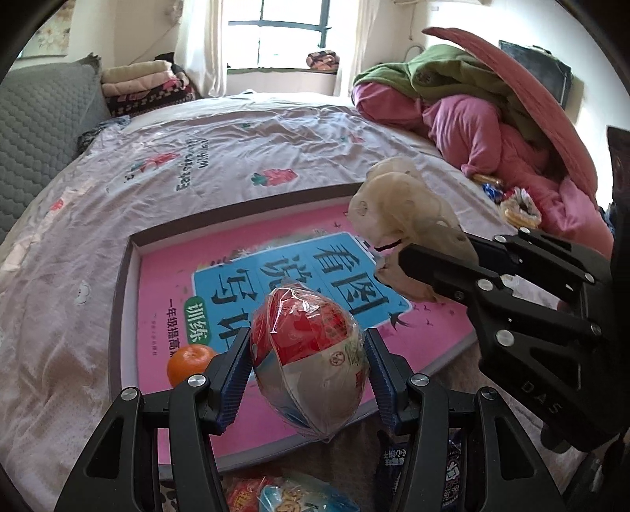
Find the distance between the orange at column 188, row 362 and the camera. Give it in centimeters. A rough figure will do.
12 cm
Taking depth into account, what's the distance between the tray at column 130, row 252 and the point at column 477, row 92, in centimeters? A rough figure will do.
90 cm
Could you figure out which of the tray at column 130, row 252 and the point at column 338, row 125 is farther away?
the point at column 338, row 125
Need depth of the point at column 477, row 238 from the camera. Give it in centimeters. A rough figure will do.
11 cm
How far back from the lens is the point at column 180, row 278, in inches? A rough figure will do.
8 in
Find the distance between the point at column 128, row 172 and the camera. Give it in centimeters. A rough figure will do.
35 cm
